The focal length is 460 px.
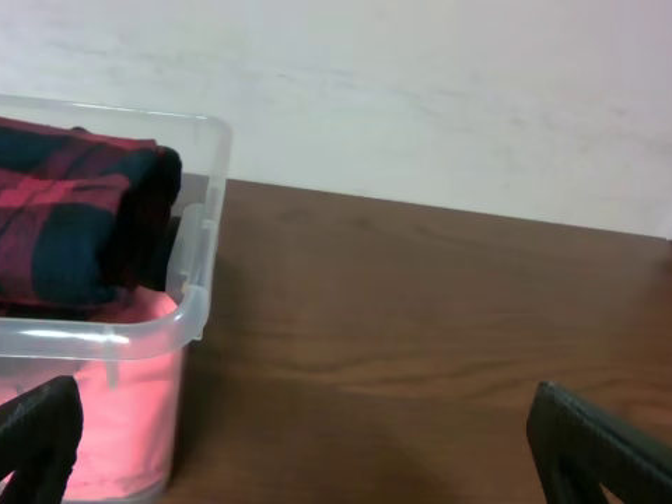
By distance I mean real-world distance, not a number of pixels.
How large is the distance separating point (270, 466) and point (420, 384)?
13.2 centimetres

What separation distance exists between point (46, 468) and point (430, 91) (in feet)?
1.844

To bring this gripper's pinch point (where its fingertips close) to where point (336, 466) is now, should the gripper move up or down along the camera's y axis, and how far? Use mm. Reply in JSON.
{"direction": "down", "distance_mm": 95}

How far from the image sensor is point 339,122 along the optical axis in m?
0.574

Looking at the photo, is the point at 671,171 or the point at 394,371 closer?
the point at 394,371

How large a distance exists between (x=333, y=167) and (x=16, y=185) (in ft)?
1.483

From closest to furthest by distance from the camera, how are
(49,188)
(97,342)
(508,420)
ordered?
(97,342) → (49,188) → (508,420)

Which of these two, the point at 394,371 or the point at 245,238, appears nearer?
the point at 394,371

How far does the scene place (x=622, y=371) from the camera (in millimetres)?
399

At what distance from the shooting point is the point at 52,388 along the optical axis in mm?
83

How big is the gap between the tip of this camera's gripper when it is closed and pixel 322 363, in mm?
255

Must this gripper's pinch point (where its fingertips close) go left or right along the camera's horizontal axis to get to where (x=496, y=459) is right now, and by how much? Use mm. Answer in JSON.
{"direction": "right", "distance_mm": 109}

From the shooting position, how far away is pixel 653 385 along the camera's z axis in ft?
1.281

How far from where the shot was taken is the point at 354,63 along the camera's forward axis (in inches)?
21.26

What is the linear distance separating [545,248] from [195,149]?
0.441 m

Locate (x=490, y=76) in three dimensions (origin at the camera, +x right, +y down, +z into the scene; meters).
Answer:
(0.185, -0.212, 0.558)

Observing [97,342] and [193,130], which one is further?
[193,130]

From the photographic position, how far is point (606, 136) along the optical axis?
0.604 metres

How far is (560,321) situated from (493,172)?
0.797 ft

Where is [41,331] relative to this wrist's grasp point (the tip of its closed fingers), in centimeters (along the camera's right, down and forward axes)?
(-9.1, -0.8, 4.9)

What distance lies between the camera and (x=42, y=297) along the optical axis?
160 mm

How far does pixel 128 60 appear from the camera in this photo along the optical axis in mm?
522

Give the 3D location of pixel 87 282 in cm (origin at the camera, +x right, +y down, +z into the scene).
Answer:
(-9.1, 1.1, 16.0)

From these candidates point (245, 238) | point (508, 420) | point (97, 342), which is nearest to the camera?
point (97, 342)

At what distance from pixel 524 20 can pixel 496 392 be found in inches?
16.65

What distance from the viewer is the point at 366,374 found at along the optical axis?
0.343 meters

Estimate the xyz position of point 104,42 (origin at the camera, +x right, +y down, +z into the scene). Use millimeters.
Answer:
(-272, -246, 510)
